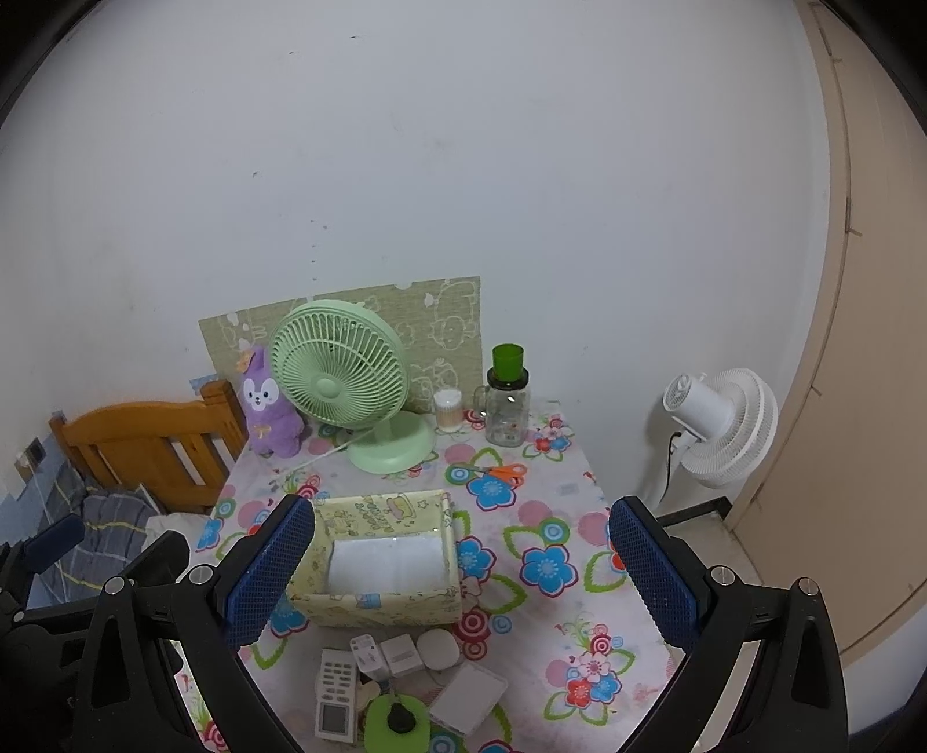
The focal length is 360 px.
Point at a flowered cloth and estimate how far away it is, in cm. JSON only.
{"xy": [555, 616], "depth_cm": 37.9}
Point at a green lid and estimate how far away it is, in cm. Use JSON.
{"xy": [507, 357], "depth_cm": 57.2}
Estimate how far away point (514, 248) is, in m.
0.607
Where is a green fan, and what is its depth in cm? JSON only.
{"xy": [339, 364], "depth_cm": 44.9}
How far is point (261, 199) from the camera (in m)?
0.497
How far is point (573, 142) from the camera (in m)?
0.497
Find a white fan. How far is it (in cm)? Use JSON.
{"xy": [729, 414], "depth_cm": 61.8}
